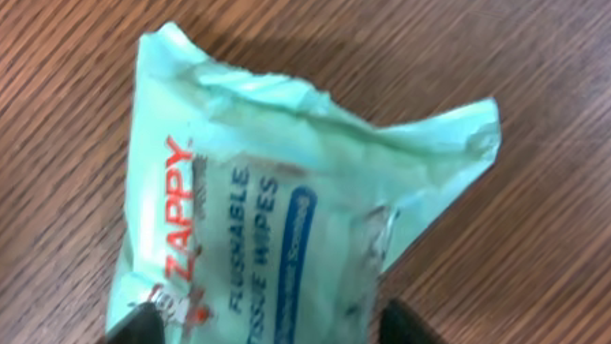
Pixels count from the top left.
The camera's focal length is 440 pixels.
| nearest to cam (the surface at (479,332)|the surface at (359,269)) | the surface at (359,269) |
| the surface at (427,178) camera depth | 3.4 inches |
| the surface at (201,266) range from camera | 3.5 inches |
